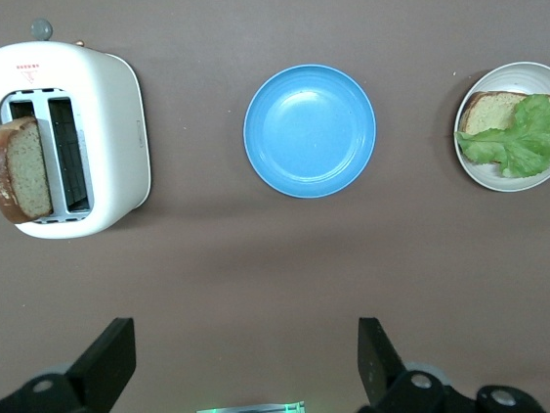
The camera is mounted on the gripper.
> What's the forward offset of the blue plate @ column 311, row 128 from the fingertips along the tool axis?
(1) 0.921m
(2) 0.429m
2
> Fingertips to the bread slice @ column 13, row 151, what's the distance?
(1) 0.333m
(2) 0.165m
1
> How much farther forward along the approach axis is the toaster @ column 80, row 92 than the fingertips?
(1) 0.168m
(2) 0.260m
2
> For the blue plate @ column 311, row 128, what's the left/right correction for the gripper?
(1) left by 0.070m
(2) right by 0.070m
2
> Should you shift left or right to be lined up with the toaster @ column 80, row 92?
(1) left
(2) right
1
